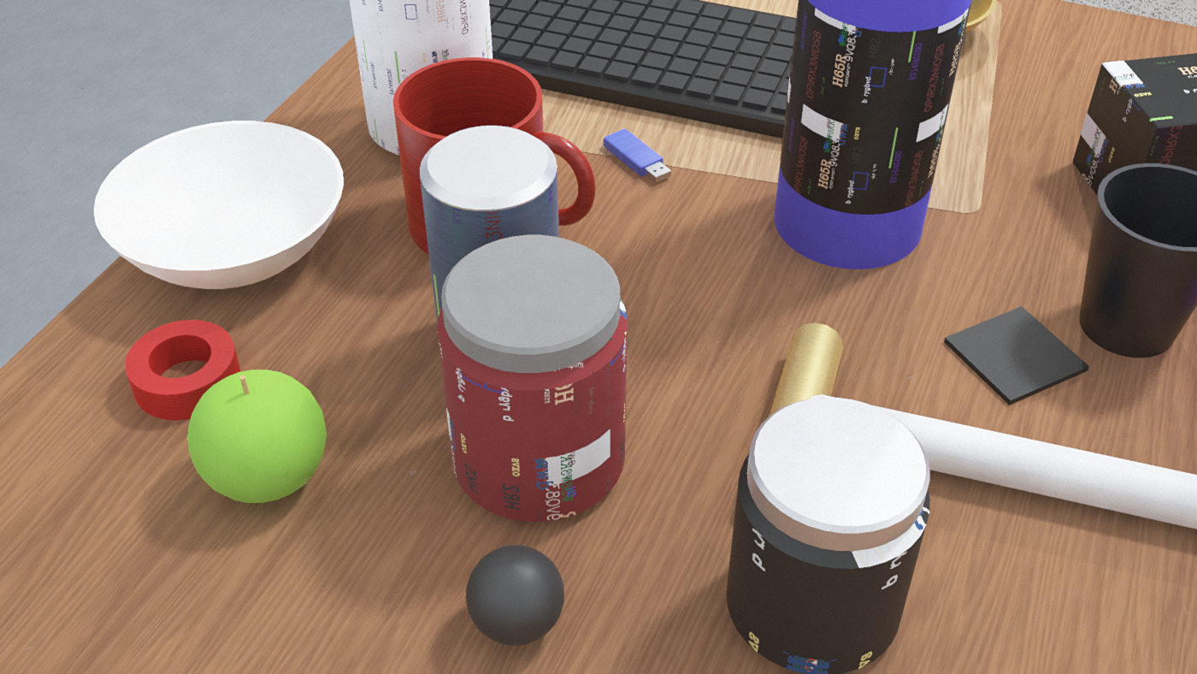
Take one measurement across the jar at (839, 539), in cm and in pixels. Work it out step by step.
True span ≈ 7.4 cm
Edges: (735, 511), (916, 560)
Span in pixels = √((916 - 735)² + (560 - 511)²) = 188 px
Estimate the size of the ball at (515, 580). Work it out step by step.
True span ≈ 4.2 cm
Edges: (515, 545), (515, 645)
Span in pixels = 645 - 545 = 100 px
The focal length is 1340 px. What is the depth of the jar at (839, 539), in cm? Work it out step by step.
Depth = focal length × true span / span in pixels = 1340 × 7.4 / 188 = 52.7 cm
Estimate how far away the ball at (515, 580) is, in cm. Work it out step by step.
Depth = focal length × true span / span in pixels = 1340 × 4.2 / 100 = 56.3 cm
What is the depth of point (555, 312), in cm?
57.4
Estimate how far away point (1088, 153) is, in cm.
82.2
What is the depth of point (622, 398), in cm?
61.3
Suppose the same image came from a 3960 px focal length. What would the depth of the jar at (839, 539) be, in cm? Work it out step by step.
Depth = focal length × true span / span in pixels = 3960 × 7.4 / 188 = 155.9 cm
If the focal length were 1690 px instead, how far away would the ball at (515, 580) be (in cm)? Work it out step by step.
Depth = focal length × true span / span in pixels = 1690 × 4.2 / 100 = 71.0 cm
